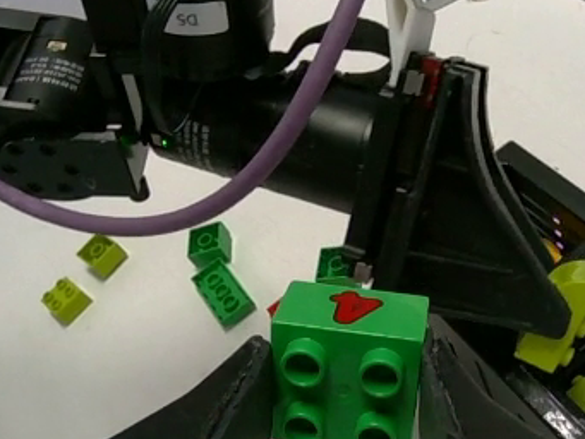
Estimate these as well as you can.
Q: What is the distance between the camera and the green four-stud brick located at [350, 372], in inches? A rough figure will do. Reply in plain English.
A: The distance from the camera to the green four-stud brick located at [350, 372] is 5 in.
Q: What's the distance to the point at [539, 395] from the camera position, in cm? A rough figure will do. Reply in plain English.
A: The camera sees the point at [539, 395] at a depth of 30 cm.
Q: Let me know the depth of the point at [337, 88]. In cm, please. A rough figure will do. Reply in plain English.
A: The z-distance from the camera to the point at [337, 88] is 29 cm.
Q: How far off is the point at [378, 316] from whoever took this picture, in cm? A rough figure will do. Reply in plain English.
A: Along the camera's viewing axis, the point at [378, 316] is 14 cm out.
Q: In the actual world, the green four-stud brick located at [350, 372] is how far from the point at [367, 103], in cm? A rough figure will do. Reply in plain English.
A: From the green four-stud brick located at [350, 372] to the point at [367, 103] it is 17 cm.
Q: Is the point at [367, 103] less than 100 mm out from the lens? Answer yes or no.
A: no
